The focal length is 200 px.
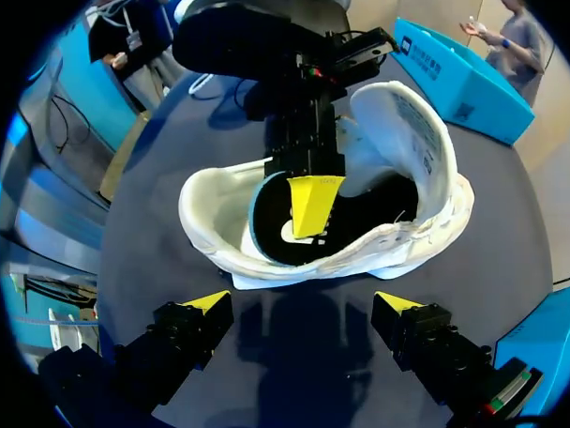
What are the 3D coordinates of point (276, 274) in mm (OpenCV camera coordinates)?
(-6, 35, 111)

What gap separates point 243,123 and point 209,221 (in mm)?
230

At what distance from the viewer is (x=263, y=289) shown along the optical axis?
0.189 metres

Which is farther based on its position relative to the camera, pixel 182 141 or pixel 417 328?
pixel 182 141

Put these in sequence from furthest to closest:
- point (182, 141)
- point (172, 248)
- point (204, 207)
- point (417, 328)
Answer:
point (182, 141) > point (172, 248) > point (204, 207) > point (417, 328)

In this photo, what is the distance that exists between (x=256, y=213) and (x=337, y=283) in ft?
0.407

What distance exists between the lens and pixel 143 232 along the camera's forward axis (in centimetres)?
23.3

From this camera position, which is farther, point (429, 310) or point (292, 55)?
point (292, 55)

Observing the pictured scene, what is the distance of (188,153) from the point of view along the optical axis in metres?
0.278

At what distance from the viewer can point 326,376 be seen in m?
0.145

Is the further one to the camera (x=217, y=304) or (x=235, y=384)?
(x=235, y=384)

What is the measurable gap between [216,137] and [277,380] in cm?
33.4

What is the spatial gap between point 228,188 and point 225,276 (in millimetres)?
107

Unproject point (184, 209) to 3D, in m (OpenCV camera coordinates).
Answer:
(-0.056, -0.003, 0.099)

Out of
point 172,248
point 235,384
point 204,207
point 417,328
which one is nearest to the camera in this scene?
point 417,328

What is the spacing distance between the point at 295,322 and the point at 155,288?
0.180m

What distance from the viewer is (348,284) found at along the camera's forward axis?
0.181 m

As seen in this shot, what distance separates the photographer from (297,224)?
109mm

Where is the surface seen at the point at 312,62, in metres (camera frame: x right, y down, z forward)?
(0.013, -0.085, 0.086)

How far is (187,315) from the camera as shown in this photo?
0.221 ft

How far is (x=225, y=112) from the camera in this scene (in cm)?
30.9

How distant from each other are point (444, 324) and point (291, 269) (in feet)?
0.283

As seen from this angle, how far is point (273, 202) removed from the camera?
10.8cm
